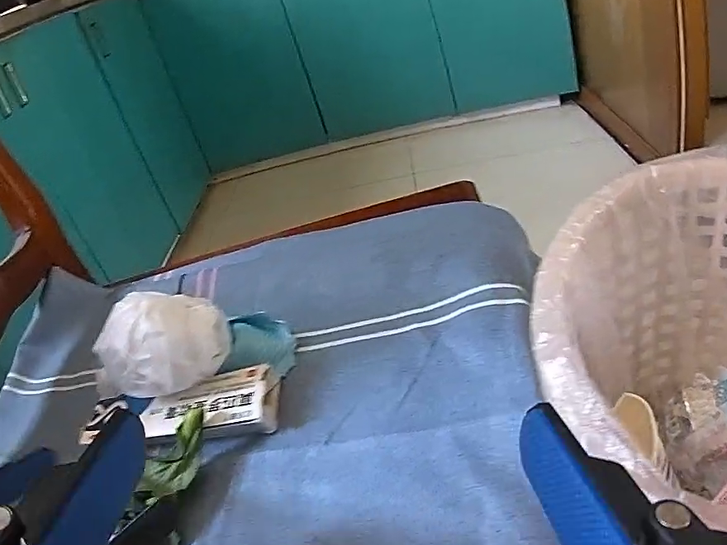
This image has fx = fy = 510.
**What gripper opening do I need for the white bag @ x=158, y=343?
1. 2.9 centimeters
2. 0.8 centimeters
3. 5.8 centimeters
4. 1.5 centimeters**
3.

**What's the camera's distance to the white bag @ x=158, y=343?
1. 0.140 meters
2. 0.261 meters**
2.

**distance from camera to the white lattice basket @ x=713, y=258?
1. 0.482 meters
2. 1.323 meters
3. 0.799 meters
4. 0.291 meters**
4.

